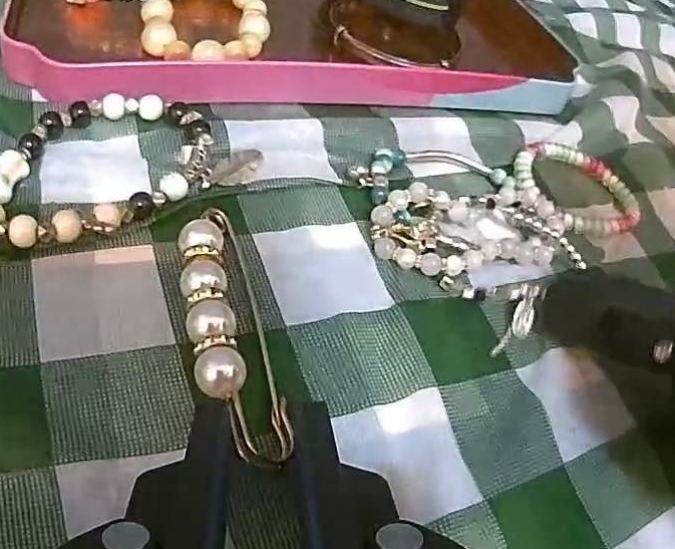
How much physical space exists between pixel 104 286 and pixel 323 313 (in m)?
0.056

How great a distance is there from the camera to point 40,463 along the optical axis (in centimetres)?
11.2

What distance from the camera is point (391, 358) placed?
6.12 inches

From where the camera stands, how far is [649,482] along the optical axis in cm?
15.1

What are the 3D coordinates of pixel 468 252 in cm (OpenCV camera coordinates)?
(4.1, -0.7, 18.8)

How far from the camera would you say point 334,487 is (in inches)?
3.68

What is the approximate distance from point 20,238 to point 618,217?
0.671 ft

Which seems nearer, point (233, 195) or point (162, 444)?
point (162, 444)

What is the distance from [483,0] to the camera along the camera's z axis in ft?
1.064

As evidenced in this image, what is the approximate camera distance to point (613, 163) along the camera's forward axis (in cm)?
24.7

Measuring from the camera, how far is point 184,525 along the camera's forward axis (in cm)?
8.1

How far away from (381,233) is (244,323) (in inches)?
2.09

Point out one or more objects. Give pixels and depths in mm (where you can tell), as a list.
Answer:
- tray [256, 79]: 200 mm
- pearl brooch pin [218, 320]: 141 mm
- pearl bracelet [206, 24]

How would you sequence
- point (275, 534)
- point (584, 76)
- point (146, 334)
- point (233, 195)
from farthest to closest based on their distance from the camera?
point (584, 76), point (233, 195), point (146, 334), point (275, 534)

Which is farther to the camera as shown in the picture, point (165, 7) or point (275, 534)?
point (165, 7)

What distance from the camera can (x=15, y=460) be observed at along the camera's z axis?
4.35 inches

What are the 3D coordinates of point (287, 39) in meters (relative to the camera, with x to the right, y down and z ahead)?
(-0.019, -0.098, 0.245)

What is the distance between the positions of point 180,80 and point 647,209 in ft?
0.628
